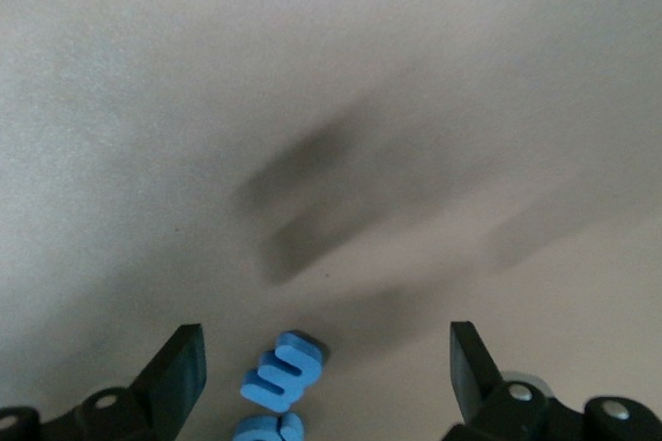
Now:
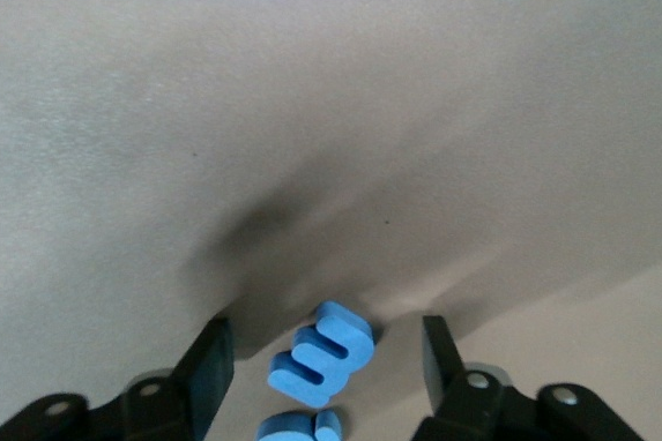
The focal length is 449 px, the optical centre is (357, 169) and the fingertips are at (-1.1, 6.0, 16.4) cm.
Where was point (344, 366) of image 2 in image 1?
[300, 382]
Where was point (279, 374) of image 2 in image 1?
[247, 387]
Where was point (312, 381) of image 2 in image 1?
[275, 392]
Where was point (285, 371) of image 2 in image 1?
[253, 385]
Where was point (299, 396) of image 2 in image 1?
[265, 403]
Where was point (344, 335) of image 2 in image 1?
[298, 360]
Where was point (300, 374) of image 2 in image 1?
[265, 387]
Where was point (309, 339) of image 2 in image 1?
[270, 362]
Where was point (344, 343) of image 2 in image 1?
[299, 365]
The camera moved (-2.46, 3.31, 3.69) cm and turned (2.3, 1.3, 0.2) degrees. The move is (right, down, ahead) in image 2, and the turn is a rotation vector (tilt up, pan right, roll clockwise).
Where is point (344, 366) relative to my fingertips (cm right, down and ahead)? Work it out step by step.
Same point in image 1: (300, 382)
Lens distortion: small
Corrected for the turn = (300, 382) rotated by (-2.3, -1.3, -0.2) degrees = (289, 405)
Disparity in x = 289 - 344 = -55 px
Pixels from centre = 289 - 357 = -68 px
Depth = (focal length * move right - pixels from centre * move ahead) / disparity = (449 * (-2.46) - (-68) * 3.69) / (-55) = (-1104.54 - (-250.92)) / (-55) = -853.62 / (-55) = 15.5 cm
Right of the camera = (x - centre x) * depth / focal length = (344 - 357) * 15.5 / 449 = -0.4 cm
Down from the camera = (y - centre y) * depth / focal length = (366 - 169) * 15.5 / 449 = 6.8 cm
Offset = (right, down, depth) - fingertips = (-0.4, 6.8, 15.5) - (-1.1, 6.0, 16.4) = (0.7, 0.8, -0.9) cm
Between the fingers? yes
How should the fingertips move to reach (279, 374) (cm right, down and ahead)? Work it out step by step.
Same point in image 1: (247, 387)
Lens distortion: small
Corrected for the turn = (247, 387) rotated by (-2.3, -1.3, -0.2) degrees = (235, 412)
Disparity in x = 235 - 279 = -44 px
Pixels from centre = 235 - 357 = -122 px
Depth = (focal length * move right - pixels from centre * move ahead) / disparity = (449 * (-2.46) - (-122) * 3.69) / (-44) = (-1104.54 - (-450.18)) / (-44) = -654.36 / (-44) = 14.9 cm
Right of the camera = (x - centre x) * depth / focal length = (279 - 357) * 14.9 / 449 = -2.6 cm
Down from the camera = (y - centre y) * depth / focal length = (374 - 169) * 14.9 / 449 = 6.8 cm
Offset = (right, down, depth) - fingertips = (-2.6, 6.8, 14.9) - (-1.1, 6.0, 16.4) = (-1.5, 0.8, -1.5) cm
Between the fingers? yes
